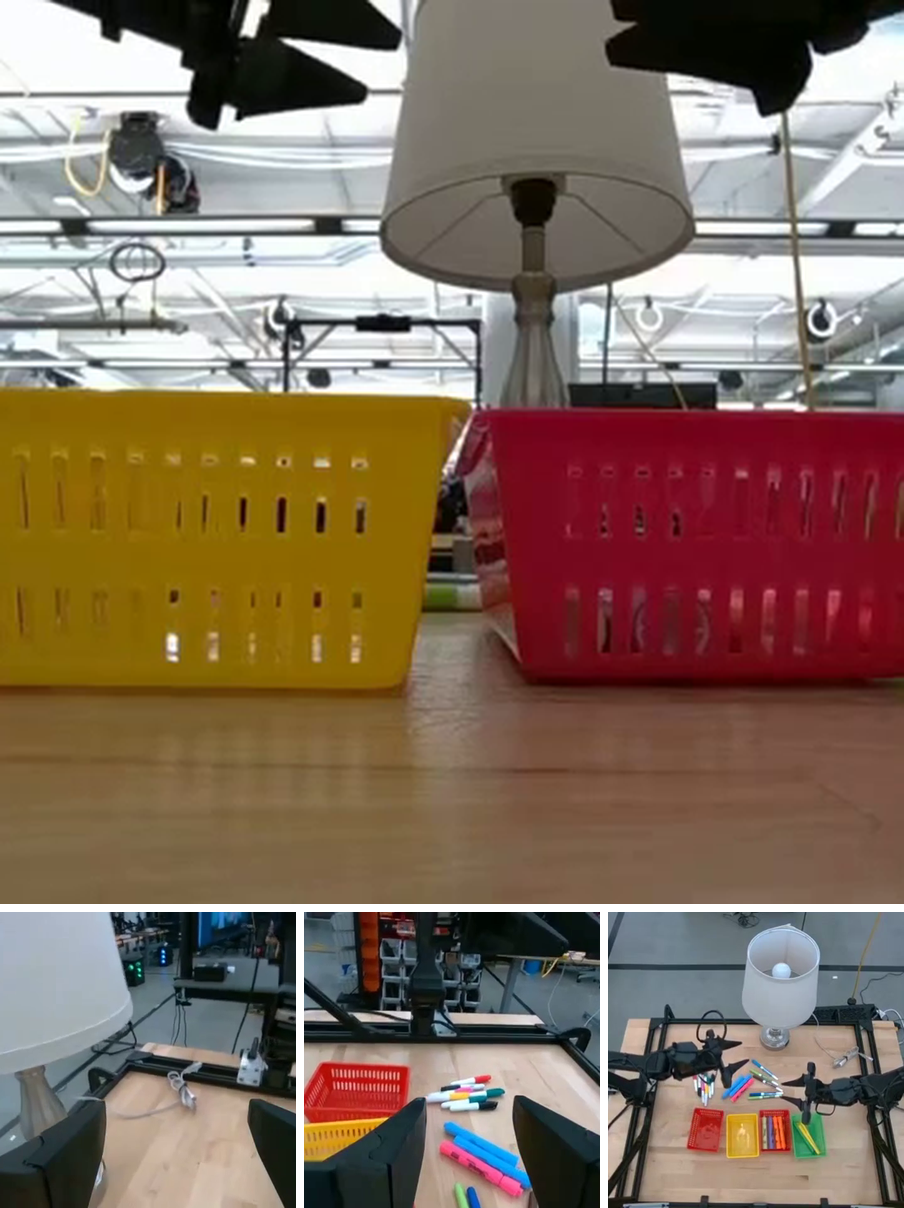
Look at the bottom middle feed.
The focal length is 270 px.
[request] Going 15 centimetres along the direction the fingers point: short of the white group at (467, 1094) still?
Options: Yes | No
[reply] Yes
